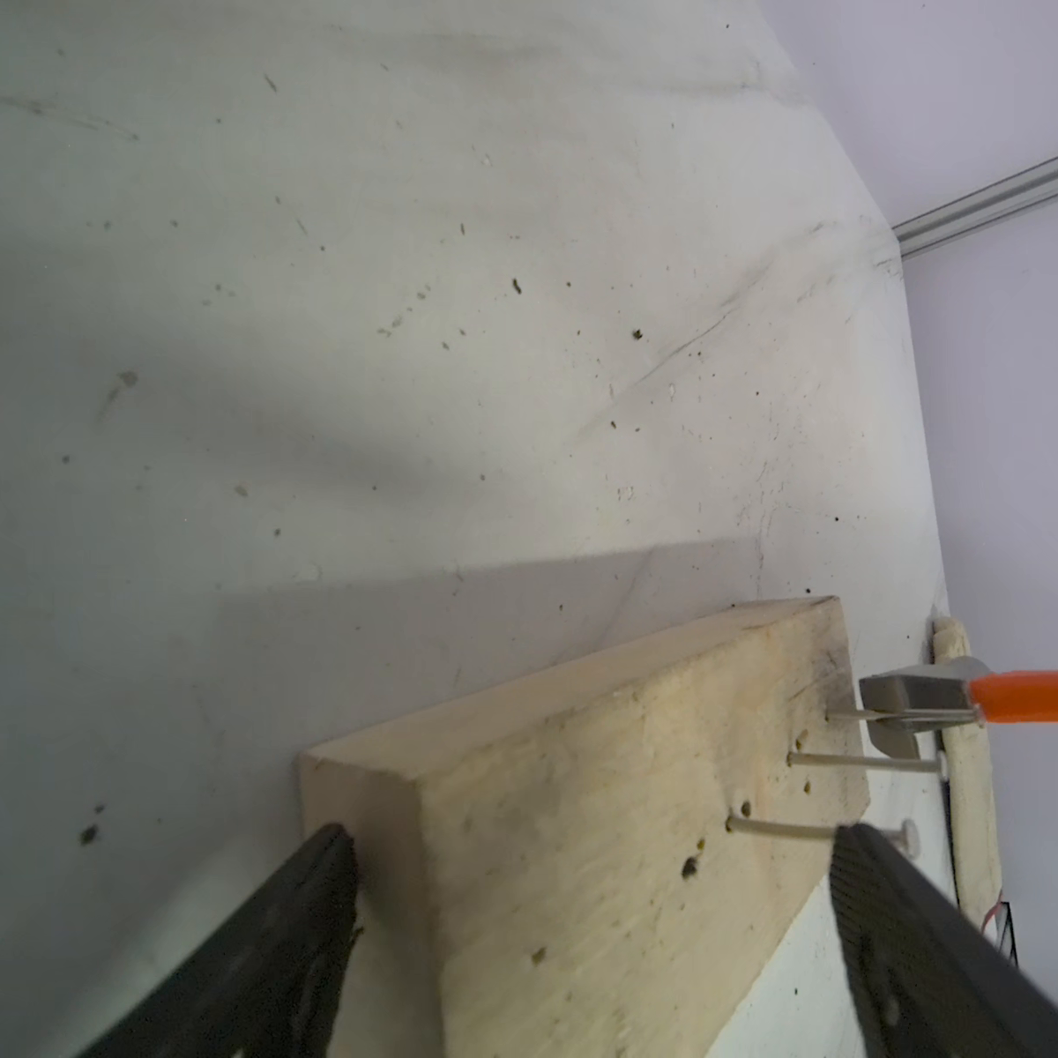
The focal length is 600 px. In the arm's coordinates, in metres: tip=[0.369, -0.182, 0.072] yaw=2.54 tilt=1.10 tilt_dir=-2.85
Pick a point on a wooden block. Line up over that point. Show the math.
Wooden block: at (599, 786)
Where the gripper would land: (549, 848)
Gap right in the picture ~ 0.012 m
Gap up in the picture ~ 0.008 m
Picture right, in the arm's axes = (cos(yaw), sin(yaw)) = (cos(2.54), sin(2.54)) = (-0.824, 0.566)
Picture up, in the arm's axes = (-sin(yaw), cos(yaw)) = (-0.566, -0.824)
Move = gap right * picture right + gap up * picture up = 0.012 * (-0.824, 0.566) + 0.008 * (-0.566, -0.824) = (-0.014, 0.000) m
Target = tip + move = (0.369, -0.182) + (-0.014, 0.000) = (0.355, -0.182) m
Length of the move = sqrt((-0.014)**2 + 0.000**2) = 0.014 m
Lined up already (within 0.02 m)? 0.014 < 0.02, so yes
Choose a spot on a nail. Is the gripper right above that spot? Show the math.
Nail: at (845, 711)
Where the gripper would land: (549, 848)
Gap right in the picture ~ 0.157 m
Gap up in the picture ~ 0.022 m
Picture right, in the arm's axes = (cos(yaw), sin(yaw)) = (cos(2.54), sin(2.54)) = (-0.824, 0.566)
Picture up, in the arm's axes = (-sin(yaw), cos(yaw)) = (-0.566, -0.824)
Move = gap right * picture right + gap up * picture up = 0.157 * (-0.824, 0.566) + 0.022 * (-0.566, -0.824) = (-0.142, 0.071) m
Target = tip + move = (0.369, -0.182) + (-0.142, 0.071) = (0.227, -0.111) m
Length of the move = sqrt((-0.142)**2 + 0.071**2) = 0.159 m
Lined up (within 0.02 m)? 0.159 >= 0.02, so no
